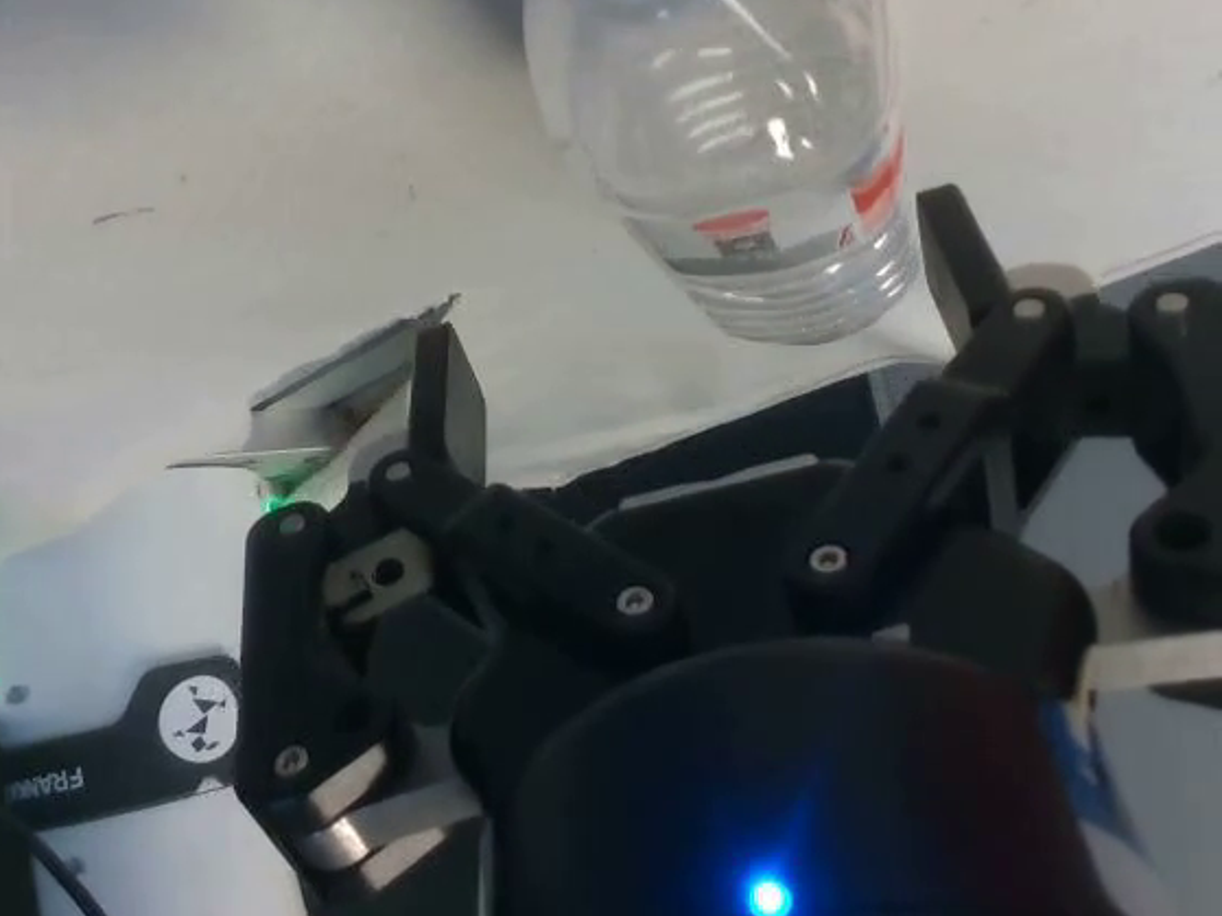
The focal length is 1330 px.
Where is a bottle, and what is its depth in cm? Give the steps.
Pixel: (733, 121)
Edge pixels: (571, 139), (896, 94)
Span in pixels = √((896 − 571)² + (139 − 94)²) = 328 px
Physical span ≈ 5.7 cm
Distance = focal length × physical span ÷ span in pixels = 1330 × 5.7 ÷ 328 = 23.1 cm
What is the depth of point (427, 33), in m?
0.282
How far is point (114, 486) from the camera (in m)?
0.540
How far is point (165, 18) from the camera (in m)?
0.254
